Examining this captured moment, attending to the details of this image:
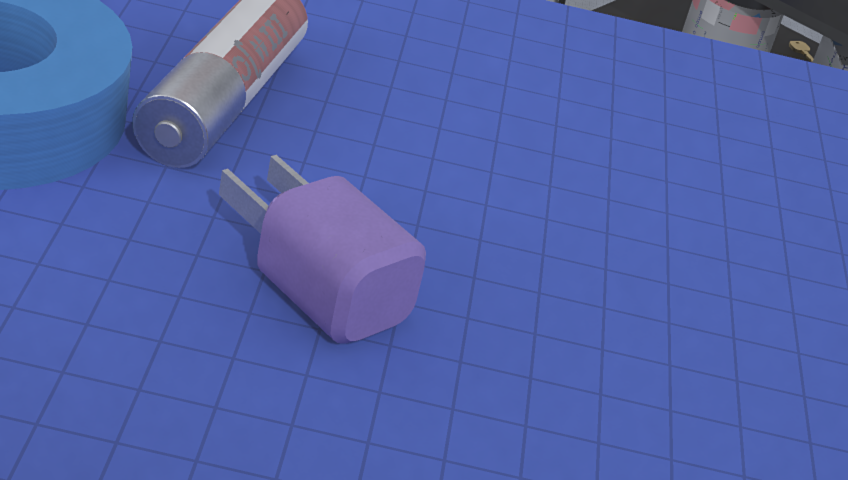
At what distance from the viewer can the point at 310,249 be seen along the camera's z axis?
0.959ft

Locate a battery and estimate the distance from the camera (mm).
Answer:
(217, 80), 338 mm

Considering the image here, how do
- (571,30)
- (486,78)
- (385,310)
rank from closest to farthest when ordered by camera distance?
(385,310) < (486,78) < (571,30)

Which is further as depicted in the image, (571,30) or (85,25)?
(571,30)

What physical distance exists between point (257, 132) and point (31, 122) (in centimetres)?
6.1

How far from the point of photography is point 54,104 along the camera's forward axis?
0.314 meters

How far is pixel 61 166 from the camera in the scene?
32.4cm

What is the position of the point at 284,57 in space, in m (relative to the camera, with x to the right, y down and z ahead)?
(-0.035, -0.045, 0.371)

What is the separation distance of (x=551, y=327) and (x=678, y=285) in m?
0.038

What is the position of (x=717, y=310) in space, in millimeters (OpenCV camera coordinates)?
(65, 16, 334)

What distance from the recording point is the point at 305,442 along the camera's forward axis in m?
0.275

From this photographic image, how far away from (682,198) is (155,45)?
0.138 meters

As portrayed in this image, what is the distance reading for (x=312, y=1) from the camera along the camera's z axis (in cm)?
41.5

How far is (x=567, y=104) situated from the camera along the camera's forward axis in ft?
1.298

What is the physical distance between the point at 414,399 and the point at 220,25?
0.117m

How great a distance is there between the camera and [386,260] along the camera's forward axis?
0.290 meters

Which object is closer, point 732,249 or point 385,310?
point 385,310

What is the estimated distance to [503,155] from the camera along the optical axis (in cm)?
36.9
